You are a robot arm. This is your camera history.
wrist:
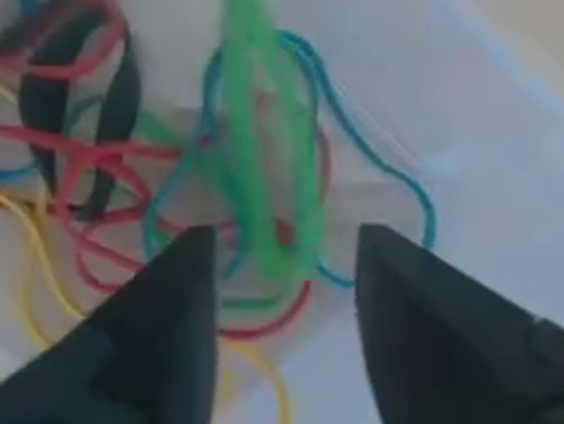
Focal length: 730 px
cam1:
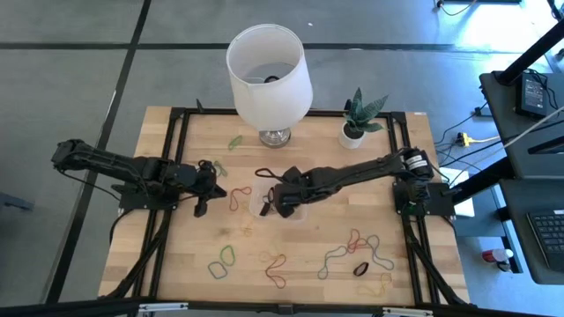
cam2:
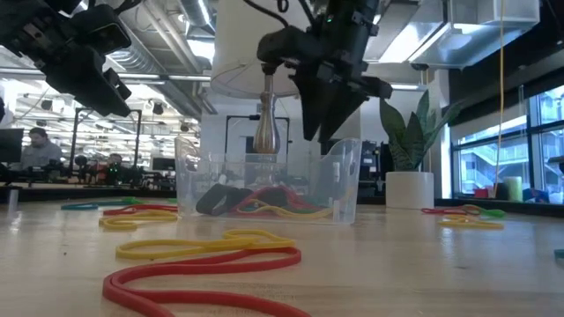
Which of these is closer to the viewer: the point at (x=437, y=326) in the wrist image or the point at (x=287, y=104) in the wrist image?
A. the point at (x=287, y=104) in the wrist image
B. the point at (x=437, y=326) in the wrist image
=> B
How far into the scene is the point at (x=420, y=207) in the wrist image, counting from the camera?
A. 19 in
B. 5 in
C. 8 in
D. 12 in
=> C
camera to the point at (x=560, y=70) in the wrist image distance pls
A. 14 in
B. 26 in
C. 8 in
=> C
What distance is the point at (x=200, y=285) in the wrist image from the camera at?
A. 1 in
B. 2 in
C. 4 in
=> C
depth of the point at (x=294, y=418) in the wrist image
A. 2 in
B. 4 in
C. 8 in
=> C
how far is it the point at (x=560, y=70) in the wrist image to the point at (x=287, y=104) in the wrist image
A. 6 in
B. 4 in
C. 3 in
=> C
